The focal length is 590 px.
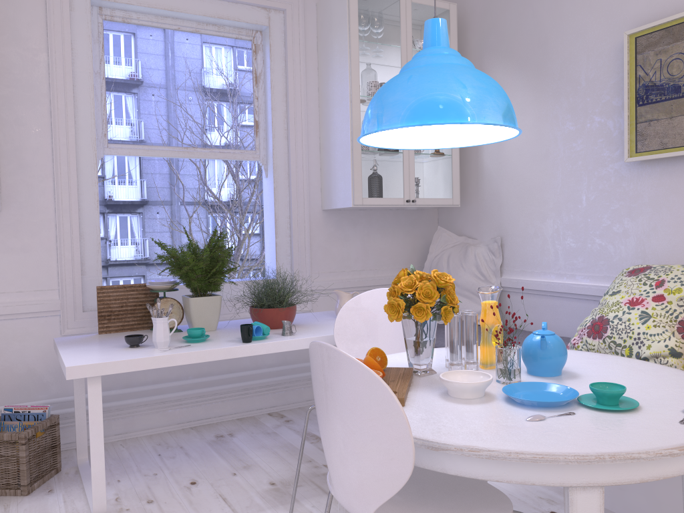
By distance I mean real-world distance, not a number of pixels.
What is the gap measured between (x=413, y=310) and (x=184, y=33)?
254 centimetres

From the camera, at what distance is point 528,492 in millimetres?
2438

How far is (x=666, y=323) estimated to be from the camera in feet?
7.86

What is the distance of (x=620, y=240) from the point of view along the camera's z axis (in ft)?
9.87

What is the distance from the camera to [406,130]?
232 cm

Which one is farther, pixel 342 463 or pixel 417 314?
pixel 417 314

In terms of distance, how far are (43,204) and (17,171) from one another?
200 millimetres

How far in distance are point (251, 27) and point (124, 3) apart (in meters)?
0.76

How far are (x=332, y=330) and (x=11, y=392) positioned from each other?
1663 millimetres

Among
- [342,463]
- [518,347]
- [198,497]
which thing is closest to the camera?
[342,463]

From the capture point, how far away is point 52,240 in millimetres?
3066

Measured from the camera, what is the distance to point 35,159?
3.02 metres

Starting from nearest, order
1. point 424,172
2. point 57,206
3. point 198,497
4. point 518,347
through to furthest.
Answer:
point 518,347 → point 198,497 → point 57,206 → point 424,172

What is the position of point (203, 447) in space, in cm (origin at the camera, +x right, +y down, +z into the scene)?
(-71, 98, 305)

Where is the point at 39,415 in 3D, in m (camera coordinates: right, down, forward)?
(-1.39, 0.73, 2.72)

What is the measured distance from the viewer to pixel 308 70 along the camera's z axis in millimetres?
3755

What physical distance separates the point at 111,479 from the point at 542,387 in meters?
2.00

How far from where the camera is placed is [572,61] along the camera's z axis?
3.22m

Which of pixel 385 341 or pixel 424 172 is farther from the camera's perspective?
pixel 424 172

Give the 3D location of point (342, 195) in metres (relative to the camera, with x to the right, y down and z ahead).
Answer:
(0.00, -0.37, 3.58)

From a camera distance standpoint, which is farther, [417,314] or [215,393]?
[215,393]

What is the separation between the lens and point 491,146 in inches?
149

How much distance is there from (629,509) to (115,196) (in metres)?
5.66
